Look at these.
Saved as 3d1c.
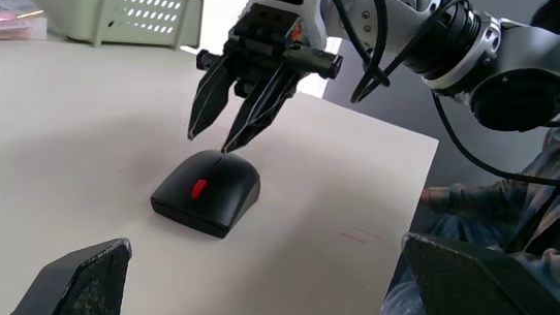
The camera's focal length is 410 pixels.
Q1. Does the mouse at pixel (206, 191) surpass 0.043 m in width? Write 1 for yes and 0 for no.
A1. 1

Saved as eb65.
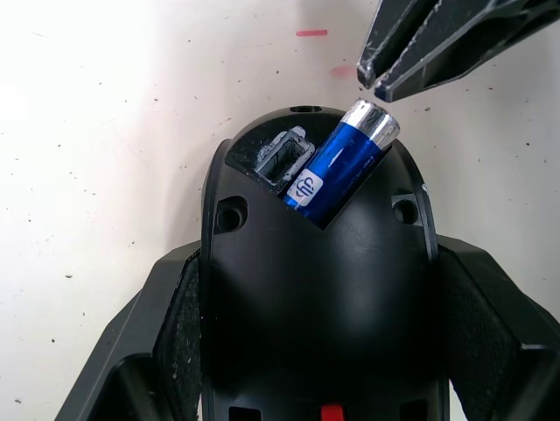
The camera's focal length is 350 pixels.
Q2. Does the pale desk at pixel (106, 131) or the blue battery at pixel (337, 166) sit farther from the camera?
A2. the pale desk

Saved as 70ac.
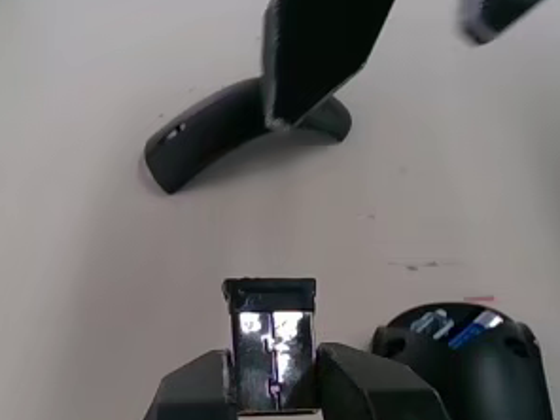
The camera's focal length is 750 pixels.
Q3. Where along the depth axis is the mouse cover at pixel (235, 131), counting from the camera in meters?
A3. approximately 0.376 m

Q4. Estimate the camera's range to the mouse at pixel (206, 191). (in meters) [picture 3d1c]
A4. approximately 0.271 m

